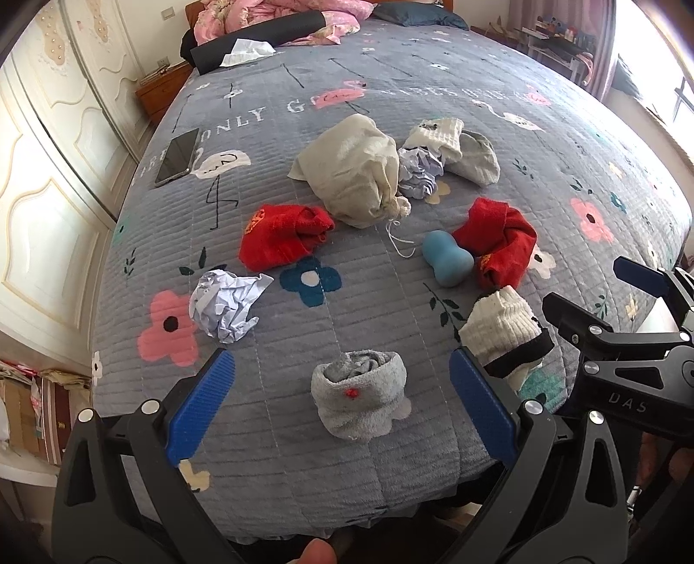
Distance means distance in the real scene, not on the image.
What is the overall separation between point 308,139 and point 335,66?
43.2 centimetres

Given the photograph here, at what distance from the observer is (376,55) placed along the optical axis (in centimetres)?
63.1

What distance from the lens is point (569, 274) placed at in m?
0.234

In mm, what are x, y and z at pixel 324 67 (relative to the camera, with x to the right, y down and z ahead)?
(-43, -574, 570)

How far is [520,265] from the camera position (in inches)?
8.07

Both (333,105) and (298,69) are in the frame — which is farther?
(298,69)

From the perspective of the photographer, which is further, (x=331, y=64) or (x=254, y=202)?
(x=331, y=64)

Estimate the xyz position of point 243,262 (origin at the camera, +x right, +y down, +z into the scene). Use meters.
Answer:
(-0.091, -0.013, 0.243)

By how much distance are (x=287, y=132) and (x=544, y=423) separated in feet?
1.509

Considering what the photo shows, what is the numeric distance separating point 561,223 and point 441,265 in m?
0.227

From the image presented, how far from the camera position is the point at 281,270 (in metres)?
0.262

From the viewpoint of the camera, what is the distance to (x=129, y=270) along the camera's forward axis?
11.29 inches

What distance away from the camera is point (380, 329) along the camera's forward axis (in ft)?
0.751

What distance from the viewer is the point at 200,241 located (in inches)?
11.45

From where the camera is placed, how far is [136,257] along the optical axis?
0.295 m

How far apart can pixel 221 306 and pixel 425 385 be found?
175mm

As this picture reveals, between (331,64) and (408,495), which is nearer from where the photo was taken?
(408,495)
